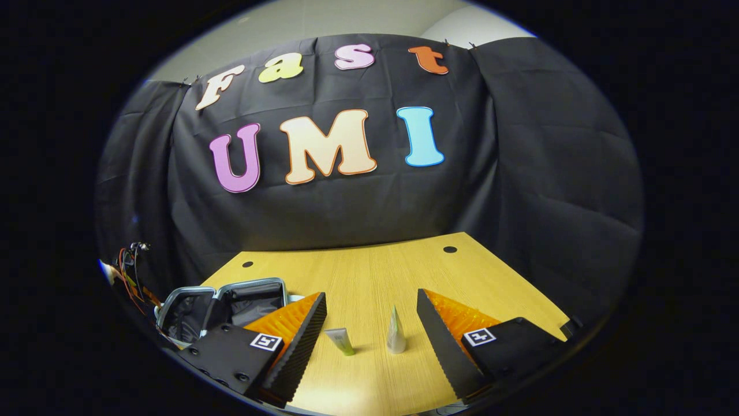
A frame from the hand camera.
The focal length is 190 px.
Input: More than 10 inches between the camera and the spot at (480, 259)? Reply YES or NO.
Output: YES
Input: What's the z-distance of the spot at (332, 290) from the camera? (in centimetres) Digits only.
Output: 48.8
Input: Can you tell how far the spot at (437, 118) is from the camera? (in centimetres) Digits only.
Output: 65.6
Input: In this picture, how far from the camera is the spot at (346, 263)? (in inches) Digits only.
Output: 24.9
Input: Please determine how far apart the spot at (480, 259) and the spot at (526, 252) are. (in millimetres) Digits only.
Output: 383
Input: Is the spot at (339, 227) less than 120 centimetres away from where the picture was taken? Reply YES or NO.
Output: YES
